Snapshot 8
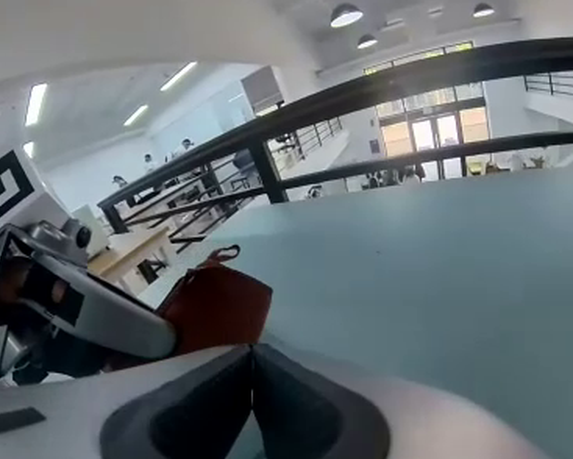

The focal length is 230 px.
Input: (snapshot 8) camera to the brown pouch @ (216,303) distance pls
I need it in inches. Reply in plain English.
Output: From the lens, the brown pouch @ (216,303) is about 6 in away.
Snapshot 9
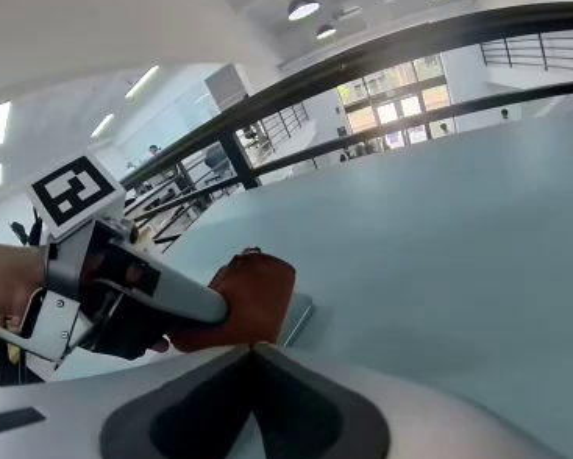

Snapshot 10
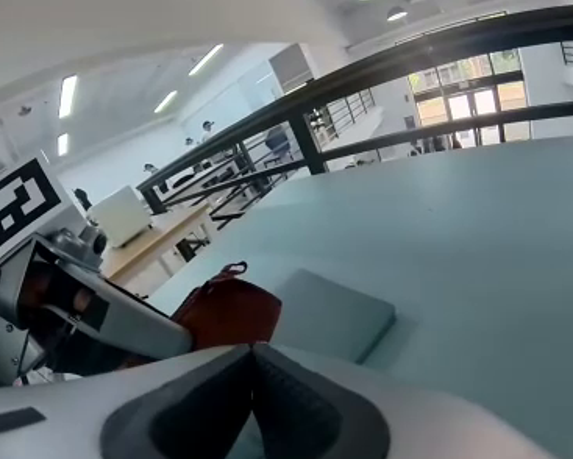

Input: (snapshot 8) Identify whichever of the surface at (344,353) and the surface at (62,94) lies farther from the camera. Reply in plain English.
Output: Between the surface at (62,94) and the surface at (344,353), the one that lies farther from the camera is the surface at (62,94).
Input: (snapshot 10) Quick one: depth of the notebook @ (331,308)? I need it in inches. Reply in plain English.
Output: As far as I can tell, the notebook @ (331,308) is 10 in from the camera.
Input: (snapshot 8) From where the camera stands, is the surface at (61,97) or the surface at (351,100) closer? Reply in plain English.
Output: Of the surface at (61,97) and the surface at (351,100), the camera is closer to the surface at (351,100).
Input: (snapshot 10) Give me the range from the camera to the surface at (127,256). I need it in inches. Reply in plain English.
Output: The surface at (127,256) sits 36 in from the camera.
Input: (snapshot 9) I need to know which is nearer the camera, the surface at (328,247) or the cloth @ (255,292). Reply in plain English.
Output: Of the two, the surface at (328,247) and the cloth @ (255,292), the one nearest the camera is the cloth @ (255,292).
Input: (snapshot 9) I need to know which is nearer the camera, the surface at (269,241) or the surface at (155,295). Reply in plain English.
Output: Measured from the camera, the closer of the surface at (269,241) and the surface at (155,295) is the surface at (155,295).
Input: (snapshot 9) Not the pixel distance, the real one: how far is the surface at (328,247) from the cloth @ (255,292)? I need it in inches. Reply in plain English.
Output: The surface at (328,247) and the cloth @ (255,292) are 6 in apart.
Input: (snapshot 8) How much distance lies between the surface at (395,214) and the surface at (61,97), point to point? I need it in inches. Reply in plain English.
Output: The 3D distance between the surface at (395,214) and the surface at (61,97) comes to 221 in.
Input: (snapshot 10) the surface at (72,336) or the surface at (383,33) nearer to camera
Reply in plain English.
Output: Between the surface at (72,336) and the surface at (383,33), the lens is nearest to the surface at (72,336).
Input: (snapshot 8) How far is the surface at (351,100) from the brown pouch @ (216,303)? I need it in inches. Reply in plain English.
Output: The surface at (351,100) and the brown pouch @ (216,303) are 24 in apart.
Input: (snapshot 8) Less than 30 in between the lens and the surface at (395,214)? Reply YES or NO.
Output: YES.
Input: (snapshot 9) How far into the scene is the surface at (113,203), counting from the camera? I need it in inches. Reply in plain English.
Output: The picture puts the surface at (113,203) at a depth of 6 in.
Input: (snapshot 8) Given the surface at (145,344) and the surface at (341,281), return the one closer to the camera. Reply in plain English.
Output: Looking at the surface at (145,344) and the surface at (341,281), what sits nearer the lens is the surface at (145,344).
